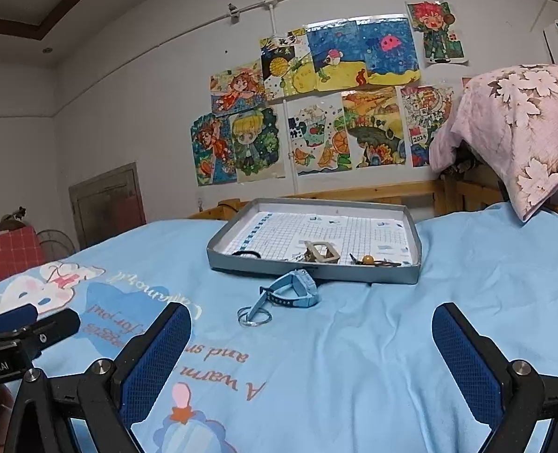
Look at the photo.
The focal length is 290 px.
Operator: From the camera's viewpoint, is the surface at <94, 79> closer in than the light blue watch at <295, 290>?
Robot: no
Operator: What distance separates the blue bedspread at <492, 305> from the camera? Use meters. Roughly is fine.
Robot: 0.23m
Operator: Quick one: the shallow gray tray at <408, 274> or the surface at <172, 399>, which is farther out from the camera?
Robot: the shallow gray tray at <408, 274>
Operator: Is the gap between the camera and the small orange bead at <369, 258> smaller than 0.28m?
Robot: no
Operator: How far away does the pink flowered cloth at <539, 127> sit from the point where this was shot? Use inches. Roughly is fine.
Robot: 14in
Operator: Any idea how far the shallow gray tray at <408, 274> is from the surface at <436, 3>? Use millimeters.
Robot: 1418mm
